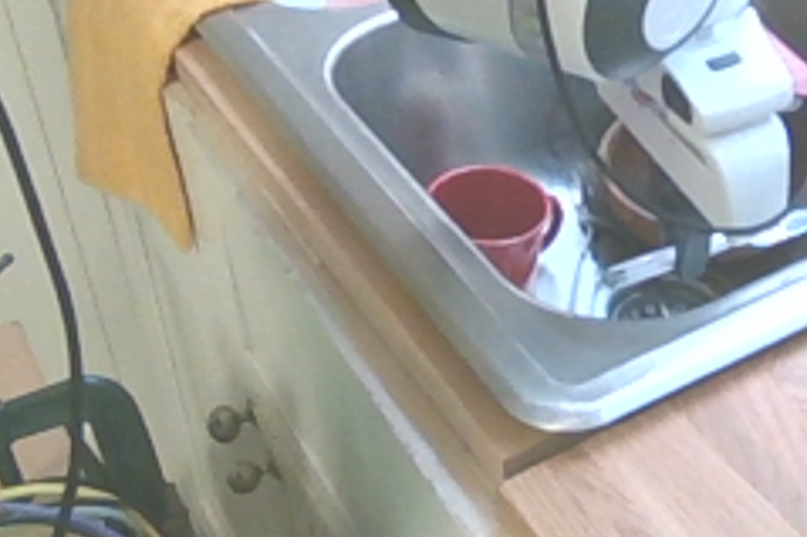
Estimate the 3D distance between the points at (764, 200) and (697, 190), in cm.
5.2
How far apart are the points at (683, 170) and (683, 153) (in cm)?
1.3
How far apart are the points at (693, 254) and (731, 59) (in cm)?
18.1
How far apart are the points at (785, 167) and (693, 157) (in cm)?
5.9
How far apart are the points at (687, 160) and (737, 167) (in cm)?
6.0
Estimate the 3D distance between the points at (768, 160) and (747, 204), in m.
0.028
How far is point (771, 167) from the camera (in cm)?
76.7
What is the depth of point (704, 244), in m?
0.896
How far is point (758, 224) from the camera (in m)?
0.782
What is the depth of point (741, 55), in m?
0.767
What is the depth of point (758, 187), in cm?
76.8
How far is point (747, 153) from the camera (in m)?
0.759
